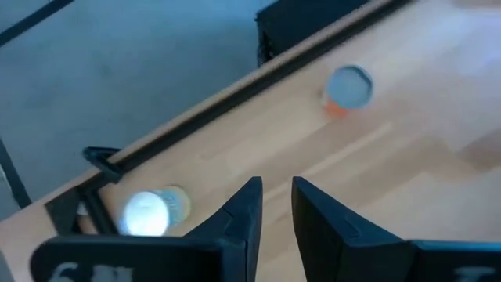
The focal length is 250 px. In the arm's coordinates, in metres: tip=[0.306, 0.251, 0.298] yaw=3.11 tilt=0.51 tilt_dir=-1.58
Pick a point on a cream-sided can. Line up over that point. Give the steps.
Cream-sided can: at (153, 211)
Going straight down, the gripper lands at: (263, 186)
Error right in the image ≈ -0.142 m
Error up in the image ≈ -0.032 m
Image right, in the arm's axes = (cos(yaw), sin(yaw)) = (cos(3.11), sin(3.11)) = (-1.000, 0.032)
Image up, in the arm's axes = (-sin(yaw), cos(yaw)) = (-0.032, -1.000)
Move = error right × image right + error up × image up = -0.142 × (-1.000, 0.032) + (-0.032) × (-0.032, -1.000) = (0.143, 0.027) m
New position = tip + move = (0.306, 0.251) + (0.143, 0.027) = (0.449, 0.278) m
Length of the move = √(0.143² + 0.027²) = 0.146 m
Already lined up (within 0.02 m)? 0.146 ≥ 0.02, so no
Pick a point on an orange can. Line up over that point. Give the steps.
Orange can: at (347, 88)
Going straight down, the gripper lands at: (263, 186)
Error right in the image ≈ 0.121 m
Error up in the image ≈ 0.136 m
Image right, in the arm's axes = (cos(yaw), sin(yaw)) = (cos(3.11), sin(3.11)) = (-1.000, 0.032)
Image up, in the arm's axes = (-sin(yaw), cos(yaw)) = (-0.032, -1.000)
Move = error right × image right + error up × image up = 0.121 × (-1.000, 0.032) + 0.136 × (-0.032, -1.000) = (-0.125, -0.132) m
New position = tip + move = (0.306, 0.251) + (-0.125, -0.132) = (0.181, 0.119) m
Length of the move = √((-0.125)² + (-0.132)²) = 0.182 m
Already lined up (within 0.02 m)? 0.182 ≥ 0.02, so no
